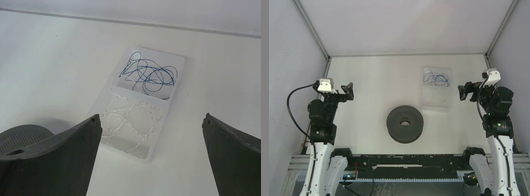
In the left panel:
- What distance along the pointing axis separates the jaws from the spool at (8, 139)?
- 0.09 metres along the approach axis.
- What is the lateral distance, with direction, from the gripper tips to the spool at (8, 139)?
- Best guess: 0.32 metres to the left.
